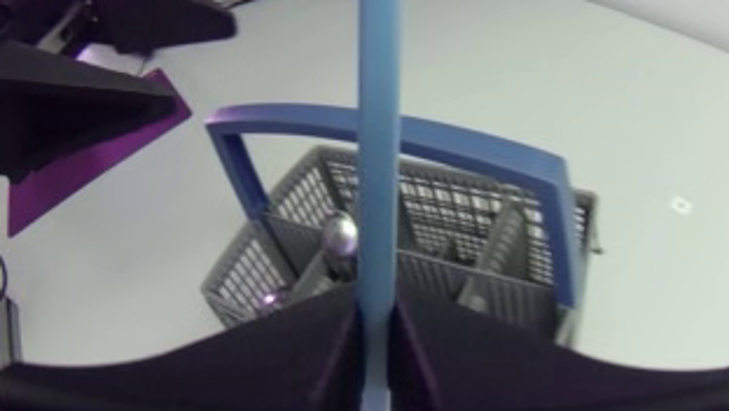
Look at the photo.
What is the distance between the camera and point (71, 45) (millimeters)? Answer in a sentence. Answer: Seen from the camera, point (71, 45) lies at a depth of 211 millimeters.
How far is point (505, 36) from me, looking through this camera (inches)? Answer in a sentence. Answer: Seen from the camera, point (505, 36) lies at a depth of 26.6 inches.
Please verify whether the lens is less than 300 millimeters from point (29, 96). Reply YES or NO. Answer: YES
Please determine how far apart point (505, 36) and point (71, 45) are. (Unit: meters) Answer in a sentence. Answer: The 3D distance between point (505, 36) and point (71, 45) comes to 0.589 meters.
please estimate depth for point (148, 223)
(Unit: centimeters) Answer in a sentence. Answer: The depth of point (148, 223) is 60.1 centimeters.
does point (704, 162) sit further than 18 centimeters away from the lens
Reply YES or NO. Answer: YES
